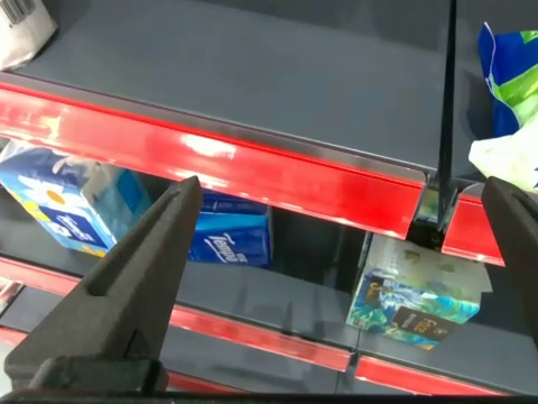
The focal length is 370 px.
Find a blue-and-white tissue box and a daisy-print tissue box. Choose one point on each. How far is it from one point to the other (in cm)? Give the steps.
Blue-and-white tissue box: at (231, 239), depth ≈ 58.8 cm
Daisy-print tissue box: at (420, 285), depth ≈ 42.8 cm
Offset across the image ≈ 25.6 cm
Depth offset = 58.8 − 42.8 = 16.0 cm
Distance = √(offset across the image² + depth offset²) = √(25.6² + 16.0²) = 30.2 cm
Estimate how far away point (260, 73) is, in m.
0.279
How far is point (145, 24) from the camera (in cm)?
31.1
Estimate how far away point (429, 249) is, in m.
0.455
